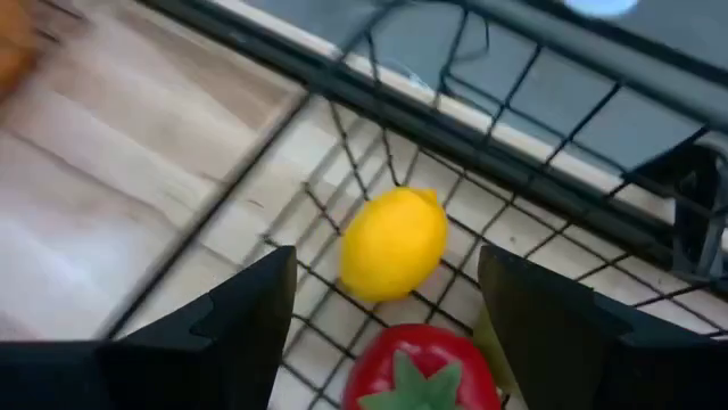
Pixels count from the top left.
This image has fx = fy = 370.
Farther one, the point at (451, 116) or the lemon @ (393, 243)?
The point at (451, 116) is farther.

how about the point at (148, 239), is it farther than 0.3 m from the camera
Nope

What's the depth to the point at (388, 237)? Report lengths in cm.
About 18.1 cm.

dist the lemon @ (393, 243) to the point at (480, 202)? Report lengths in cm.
About 8.3 cm apart.

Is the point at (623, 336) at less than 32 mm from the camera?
Nope

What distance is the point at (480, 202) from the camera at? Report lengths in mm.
About 235 mm.

